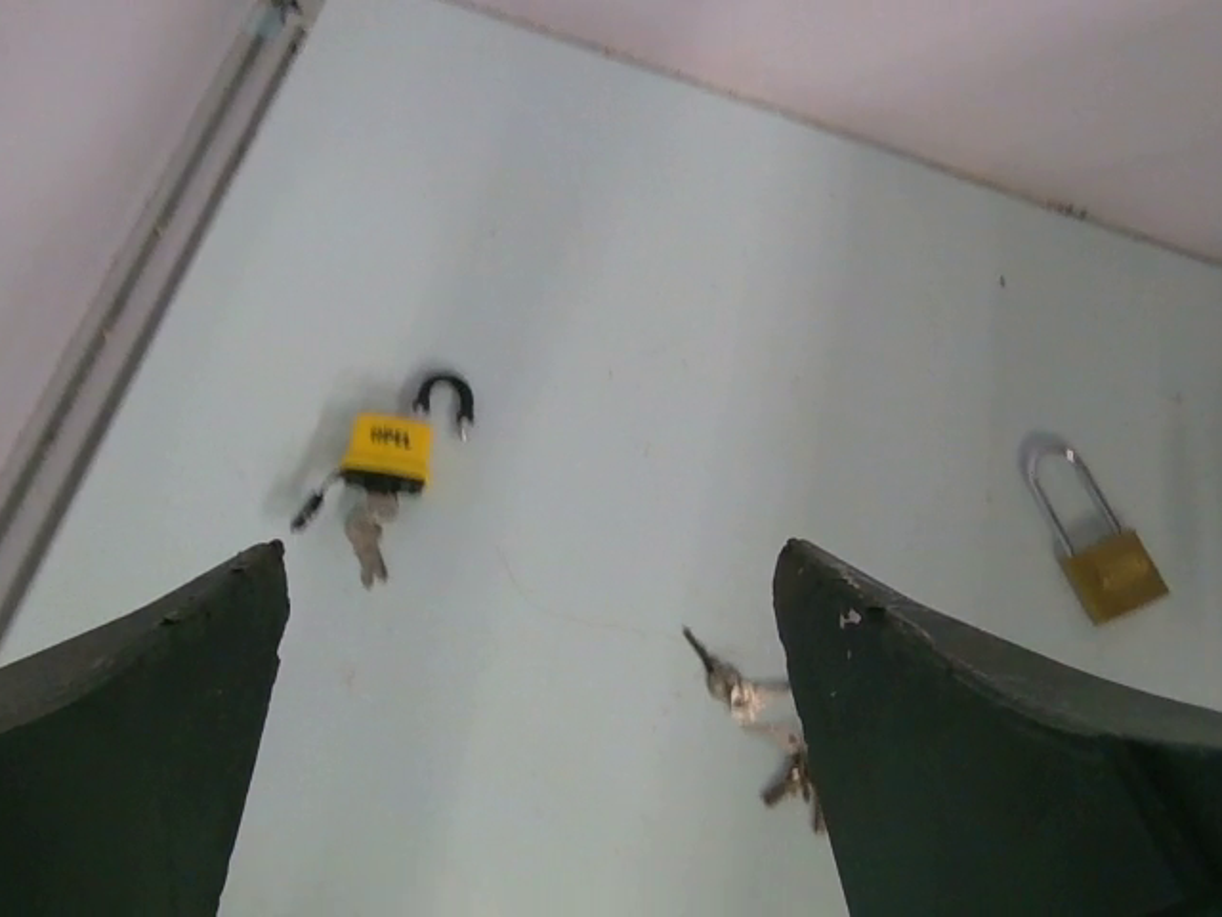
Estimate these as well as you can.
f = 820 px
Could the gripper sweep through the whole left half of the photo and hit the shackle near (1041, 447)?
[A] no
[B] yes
[A] no
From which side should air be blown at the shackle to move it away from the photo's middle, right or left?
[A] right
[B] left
[B] left
